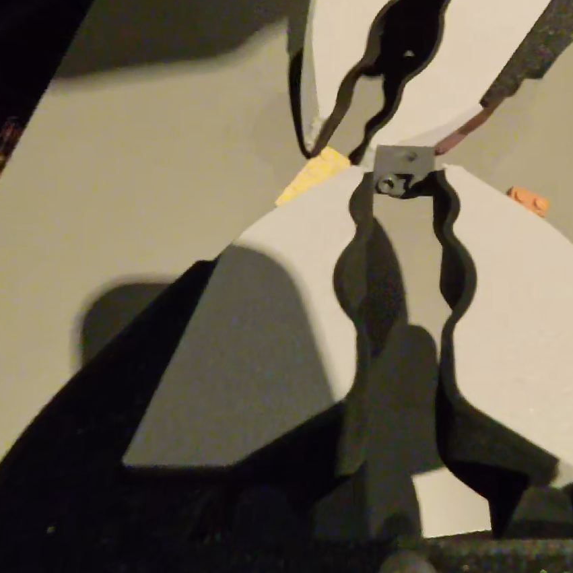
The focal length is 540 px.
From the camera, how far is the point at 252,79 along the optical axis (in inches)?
8.47

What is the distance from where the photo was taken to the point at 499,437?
67 millimetres

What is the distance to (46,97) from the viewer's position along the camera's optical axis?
207 mm

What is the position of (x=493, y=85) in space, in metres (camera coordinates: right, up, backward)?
(0.068, 0.066, -0.159)

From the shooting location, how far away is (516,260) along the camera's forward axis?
0.293ft

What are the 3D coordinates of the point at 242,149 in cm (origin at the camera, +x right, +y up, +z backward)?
(-1.4, 5.4, -20.7)

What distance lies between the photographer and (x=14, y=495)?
0.07 meters

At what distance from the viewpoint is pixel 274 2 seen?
0.23 m

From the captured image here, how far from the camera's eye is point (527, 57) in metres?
0.15

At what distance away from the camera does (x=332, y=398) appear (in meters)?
0.07

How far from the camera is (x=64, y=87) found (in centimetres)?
20.9

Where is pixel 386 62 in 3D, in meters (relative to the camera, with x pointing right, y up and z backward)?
(0.044, 0.099, -0.222)
